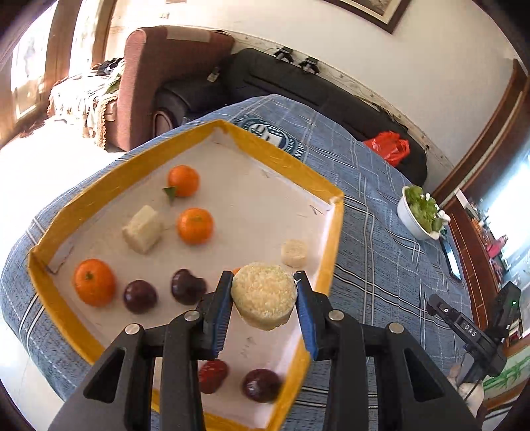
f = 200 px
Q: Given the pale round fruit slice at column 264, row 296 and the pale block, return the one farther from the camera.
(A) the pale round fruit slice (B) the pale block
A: (B)
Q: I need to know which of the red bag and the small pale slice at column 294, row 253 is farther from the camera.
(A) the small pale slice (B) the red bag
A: (B)
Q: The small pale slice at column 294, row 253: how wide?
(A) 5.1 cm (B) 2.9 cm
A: (B)
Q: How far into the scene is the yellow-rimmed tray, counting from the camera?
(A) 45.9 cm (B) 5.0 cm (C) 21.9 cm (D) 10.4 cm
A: (C)
